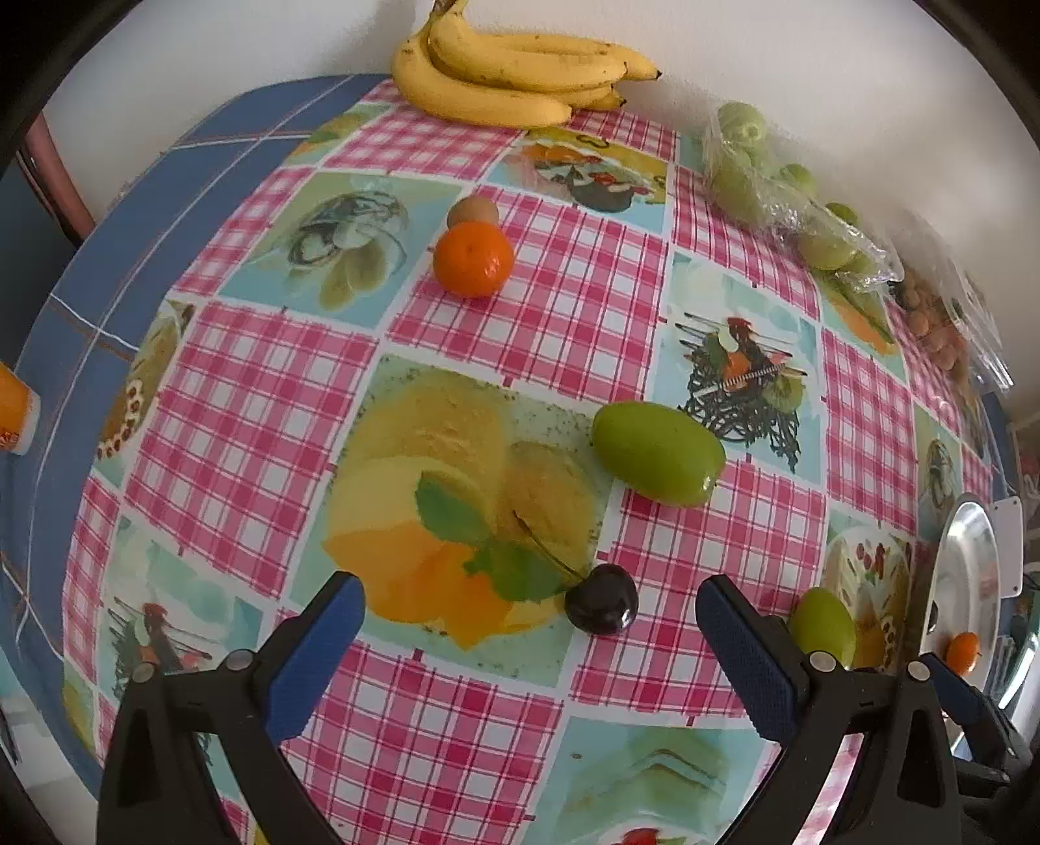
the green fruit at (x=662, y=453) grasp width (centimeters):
3.4
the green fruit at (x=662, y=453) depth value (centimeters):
13.9
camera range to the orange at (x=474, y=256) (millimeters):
155
